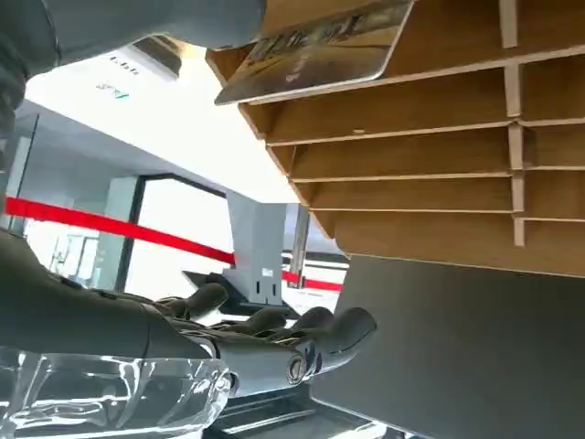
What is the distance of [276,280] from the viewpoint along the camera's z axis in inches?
64.57

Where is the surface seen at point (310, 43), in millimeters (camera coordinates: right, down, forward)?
(5, -56, 126)

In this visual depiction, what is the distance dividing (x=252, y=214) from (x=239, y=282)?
0.28 meters

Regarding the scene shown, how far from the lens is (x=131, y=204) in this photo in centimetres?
390.6

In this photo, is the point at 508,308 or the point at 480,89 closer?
the point at 480,89

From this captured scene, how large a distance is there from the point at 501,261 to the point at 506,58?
10.9 centimetres

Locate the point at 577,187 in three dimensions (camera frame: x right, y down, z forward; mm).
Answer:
(115, -13, 166)

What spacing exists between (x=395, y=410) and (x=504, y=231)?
0.13 m

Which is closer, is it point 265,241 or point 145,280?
point 265,241

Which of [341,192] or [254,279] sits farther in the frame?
[254,279]

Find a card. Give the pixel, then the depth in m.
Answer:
(313,50), 0.122 m

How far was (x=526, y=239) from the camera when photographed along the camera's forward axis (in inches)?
7.63

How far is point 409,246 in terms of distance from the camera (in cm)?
21.9

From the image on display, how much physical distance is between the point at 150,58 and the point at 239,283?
4.349 ft

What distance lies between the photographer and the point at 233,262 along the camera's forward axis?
1.62 m

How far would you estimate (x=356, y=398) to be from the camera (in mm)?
259

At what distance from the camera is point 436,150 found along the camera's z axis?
0.566ft

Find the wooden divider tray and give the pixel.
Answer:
(469, 137)

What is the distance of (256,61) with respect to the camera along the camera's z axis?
0.14 meters
